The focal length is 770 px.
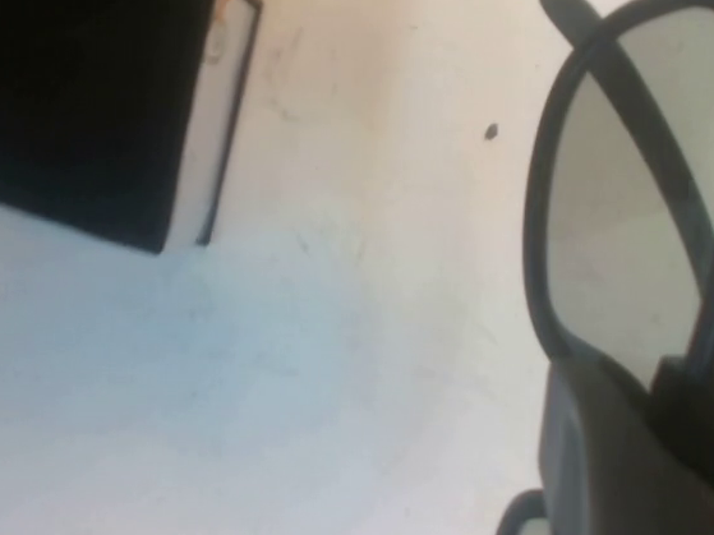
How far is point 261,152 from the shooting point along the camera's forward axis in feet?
0.671

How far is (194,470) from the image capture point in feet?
0.713

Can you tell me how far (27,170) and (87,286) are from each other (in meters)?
0.047

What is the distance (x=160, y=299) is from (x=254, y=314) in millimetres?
27

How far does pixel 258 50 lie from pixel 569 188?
0.086 metres

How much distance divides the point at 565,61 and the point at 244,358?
0.113 m

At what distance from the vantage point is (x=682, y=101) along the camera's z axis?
0.187 meters

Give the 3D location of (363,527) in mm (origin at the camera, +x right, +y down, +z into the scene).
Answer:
(2, 71, 212)

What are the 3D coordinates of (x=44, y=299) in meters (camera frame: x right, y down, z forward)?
(-0.089, 0.009, 0.219)

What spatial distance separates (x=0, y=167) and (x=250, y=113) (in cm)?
6.2

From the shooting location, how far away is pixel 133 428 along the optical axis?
0.717 ft

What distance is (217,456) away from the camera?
0.709 feet

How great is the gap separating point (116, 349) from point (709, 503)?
0.172 m

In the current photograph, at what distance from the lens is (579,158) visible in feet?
0.630

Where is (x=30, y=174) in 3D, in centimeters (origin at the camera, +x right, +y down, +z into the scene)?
(-7.5, -2.1, 17.8)

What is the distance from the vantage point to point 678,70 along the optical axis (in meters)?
0.187

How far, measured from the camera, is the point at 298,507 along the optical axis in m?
0.214

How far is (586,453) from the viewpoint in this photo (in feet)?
0.286

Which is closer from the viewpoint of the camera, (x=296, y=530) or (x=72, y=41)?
(x=72, y=41)

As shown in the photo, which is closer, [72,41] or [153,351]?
[72,41]
